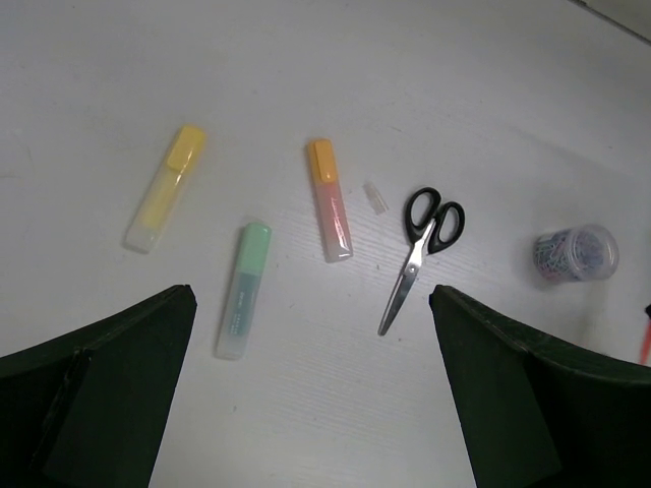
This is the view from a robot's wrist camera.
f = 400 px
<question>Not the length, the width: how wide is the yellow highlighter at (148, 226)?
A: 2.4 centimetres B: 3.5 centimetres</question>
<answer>A</answer>
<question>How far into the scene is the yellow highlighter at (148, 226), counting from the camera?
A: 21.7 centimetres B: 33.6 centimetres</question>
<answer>B</answer>
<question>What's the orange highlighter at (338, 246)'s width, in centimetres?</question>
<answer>2.5 centimetres.</answer>
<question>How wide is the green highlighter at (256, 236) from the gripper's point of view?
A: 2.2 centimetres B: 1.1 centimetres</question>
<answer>A</answer>
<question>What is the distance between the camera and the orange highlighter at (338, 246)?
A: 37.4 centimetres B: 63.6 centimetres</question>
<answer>A</answer>
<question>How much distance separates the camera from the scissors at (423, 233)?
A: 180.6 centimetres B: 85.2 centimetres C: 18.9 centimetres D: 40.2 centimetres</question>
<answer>D</answer>
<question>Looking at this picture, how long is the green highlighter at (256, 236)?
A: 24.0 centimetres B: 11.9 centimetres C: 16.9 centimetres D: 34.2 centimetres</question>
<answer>B</answer>
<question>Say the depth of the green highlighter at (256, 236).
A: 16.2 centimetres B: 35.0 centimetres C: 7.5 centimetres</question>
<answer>B</answer>
